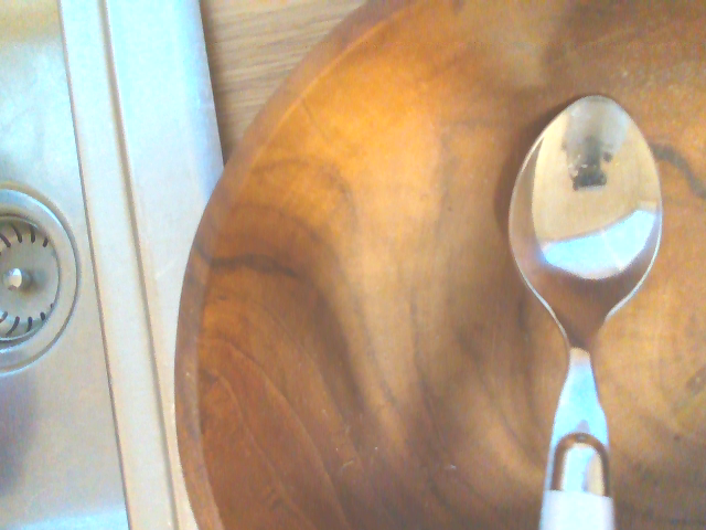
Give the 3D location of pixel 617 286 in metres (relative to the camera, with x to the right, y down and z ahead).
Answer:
(0.064, 0.007, 0.165)

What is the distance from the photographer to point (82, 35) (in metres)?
0.194

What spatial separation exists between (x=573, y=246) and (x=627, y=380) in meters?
0.037

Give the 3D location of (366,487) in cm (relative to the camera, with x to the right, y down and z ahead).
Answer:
(0.3, 5.8, 17.1)

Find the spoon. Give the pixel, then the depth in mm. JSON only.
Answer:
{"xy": [587, 211], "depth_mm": 164}

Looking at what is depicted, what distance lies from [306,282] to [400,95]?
5.1cm

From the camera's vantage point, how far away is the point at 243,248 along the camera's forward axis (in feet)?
0.494

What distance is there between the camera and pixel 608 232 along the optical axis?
163 millimetres

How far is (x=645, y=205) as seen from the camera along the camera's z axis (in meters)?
0.162

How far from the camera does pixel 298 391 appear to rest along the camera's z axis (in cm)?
16.7

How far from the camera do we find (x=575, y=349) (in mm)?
170

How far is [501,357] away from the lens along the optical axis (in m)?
0.175

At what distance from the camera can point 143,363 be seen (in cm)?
18.8

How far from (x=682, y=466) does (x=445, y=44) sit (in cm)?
11.8

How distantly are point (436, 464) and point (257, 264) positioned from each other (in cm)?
7.2
